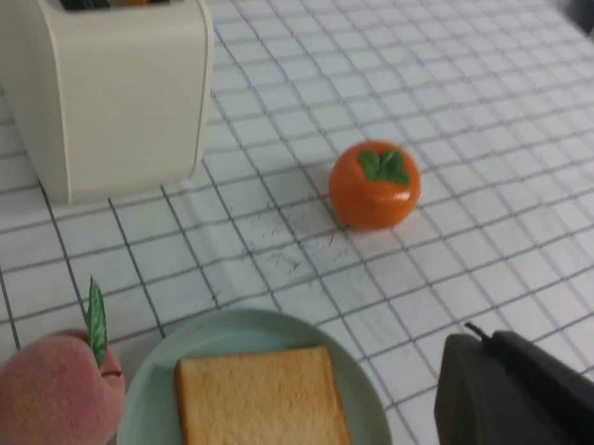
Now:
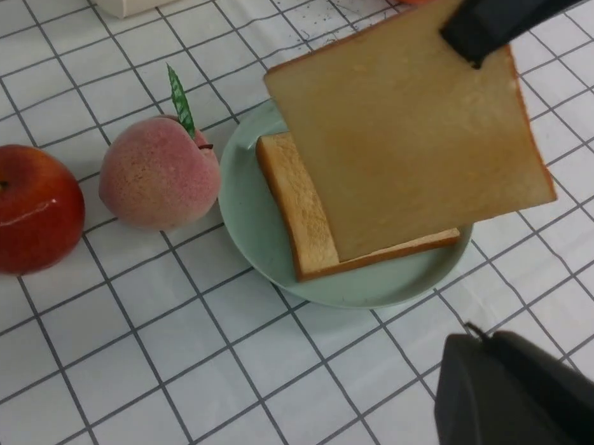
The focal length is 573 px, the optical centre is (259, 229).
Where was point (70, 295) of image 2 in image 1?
out of view
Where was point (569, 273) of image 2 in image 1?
out of view
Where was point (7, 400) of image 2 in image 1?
out of view
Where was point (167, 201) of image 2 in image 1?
[52, 439]
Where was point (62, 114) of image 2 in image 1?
out of view
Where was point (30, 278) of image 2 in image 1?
out of view
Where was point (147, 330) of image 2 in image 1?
out of view
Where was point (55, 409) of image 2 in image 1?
out of view
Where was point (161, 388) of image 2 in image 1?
out of view
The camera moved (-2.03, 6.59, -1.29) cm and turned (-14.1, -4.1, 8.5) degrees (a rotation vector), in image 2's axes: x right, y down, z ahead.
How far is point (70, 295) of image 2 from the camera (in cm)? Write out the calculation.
Match in image 1: out of view, so can't triangulate
Depth by eye ≈ 38.5 cm
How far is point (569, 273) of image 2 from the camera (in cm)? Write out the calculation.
Match in image 1: out of view, so can't triangulate
Depth by eye ≈ 43.7 cm
